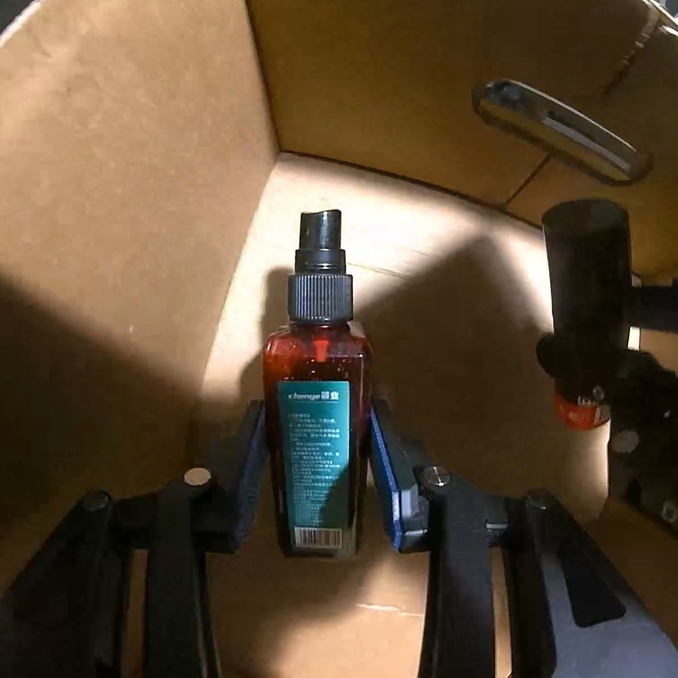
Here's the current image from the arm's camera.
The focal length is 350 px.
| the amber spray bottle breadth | 3.2 centimeters. |
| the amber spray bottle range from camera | 10.2 centimeters. |
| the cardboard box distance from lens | 9.3 centimeters. |
